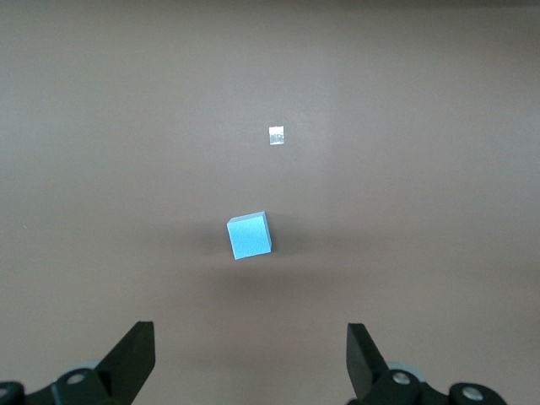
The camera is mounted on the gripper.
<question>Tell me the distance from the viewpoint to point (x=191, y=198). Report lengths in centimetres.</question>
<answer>Roughly 57.3 cm</answer>
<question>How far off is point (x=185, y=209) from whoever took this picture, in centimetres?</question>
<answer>Roughly 57.6 cm</answer>
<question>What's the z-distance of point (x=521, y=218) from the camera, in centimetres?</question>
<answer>Roughly 57.5 cm</answer>
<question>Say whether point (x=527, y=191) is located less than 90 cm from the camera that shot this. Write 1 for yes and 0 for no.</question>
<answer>1</answer>
